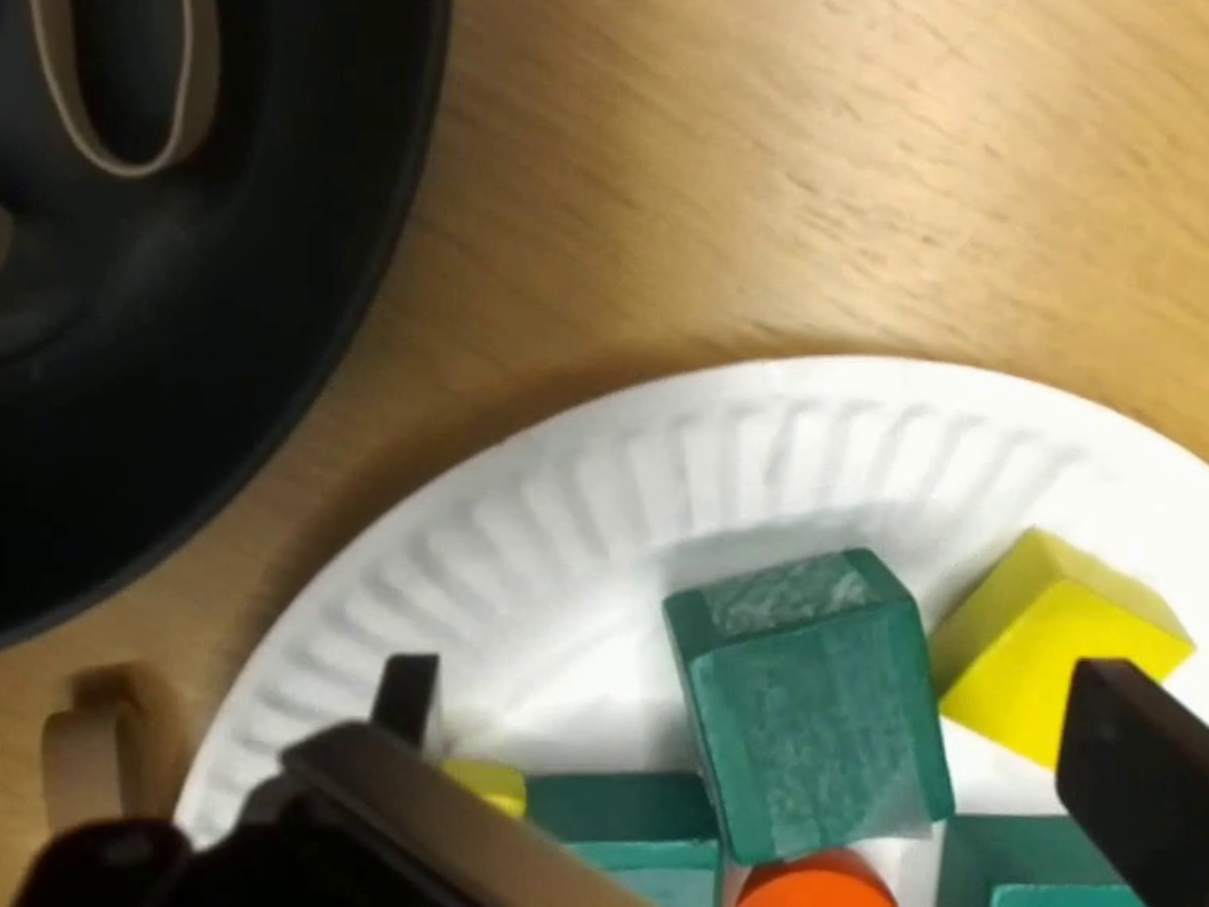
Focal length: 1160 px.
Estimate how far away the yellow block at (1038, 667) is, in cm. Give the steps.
Physical size: about 3.5 cm
Opposite edges: (979, 732), (1124, 575)
Apparent size = sqrt((1124 - 979)^2 + (732 - 575)^2) = 214 px
Distance from the camera = focal length * physical size / apparent size = 1160 * 3.5 / 214 = 19.0 cm
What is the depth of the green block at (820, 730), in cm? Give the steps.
Physical size: about 4.6 cm
Opposite edges: (781, 565), (847, 841)
Apparent size = sqrt((847 - 781)^2 + (841 - 565)^2) = 284 px
Distance from the camera = focal length * physical size / apparent size = 1160 * 4.6 / 284 = 18.8 cm
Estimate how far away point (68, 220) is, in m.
0.186
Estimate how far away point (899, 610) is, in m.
0.180
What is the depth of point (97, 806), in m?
0.199
